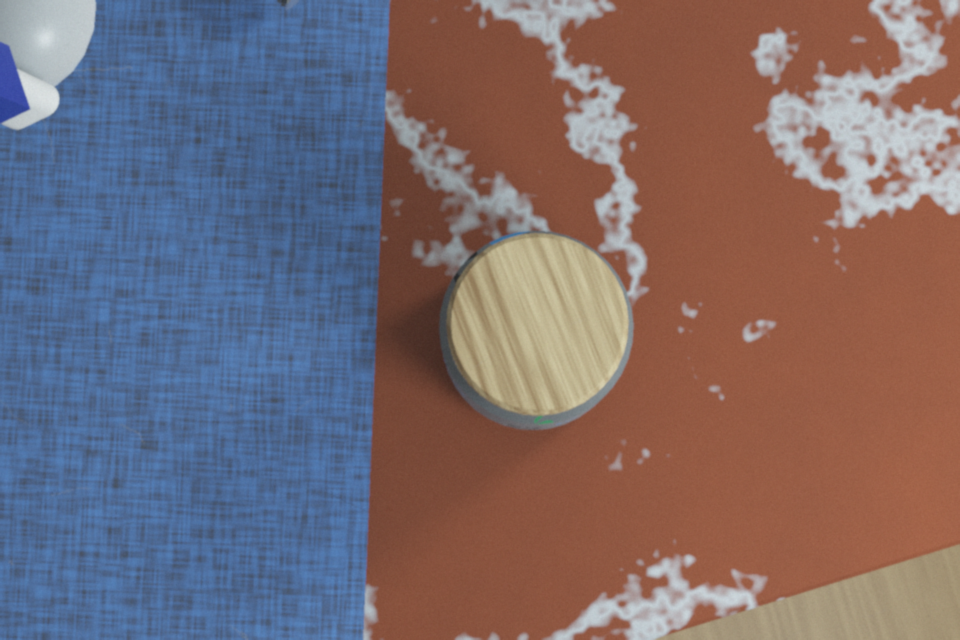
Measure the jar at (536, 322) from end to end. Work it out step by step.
Actual size ≈ 8.1 cm
Endpoints: (536, 231), (536, 429)
Size in pixels = 429 − 231 = 198 px
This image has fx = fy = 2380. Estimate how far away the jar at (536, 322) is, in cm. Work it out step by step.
Depth = focal length × actual size ÷ size in pixels = 2380 × 8.1 ÷ 198 = 97.4 cm
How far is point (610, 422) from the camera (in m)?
1.049
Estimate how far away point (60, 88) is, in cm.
106.0
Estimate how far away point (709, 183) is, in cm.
105.8
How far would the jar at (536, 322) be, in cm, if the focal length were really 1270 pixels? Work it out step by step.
Depth = focal length × actual size ÷ size in pixels = 1270 × 8.1 ÷ 198 = 52.0 cm
